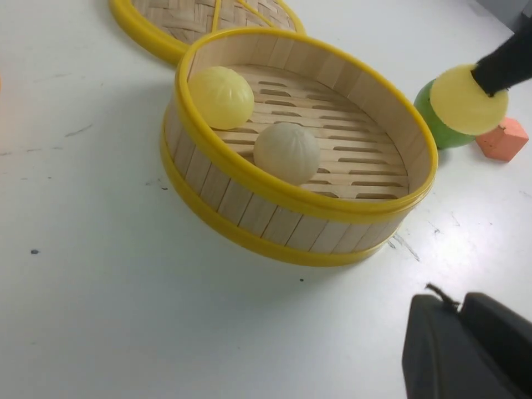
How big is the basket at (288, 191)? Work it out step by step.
True span: about 19.4 cm
Edge pixels: (175, 88), (410, 210)
Span in pixels = sqrt((410 - 175)^2 + (210 - 88)^2) = 265 px
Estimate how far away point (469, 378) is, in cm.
8.5
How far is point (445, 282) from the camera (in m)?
0.414
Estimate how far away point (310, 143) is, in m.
0.374
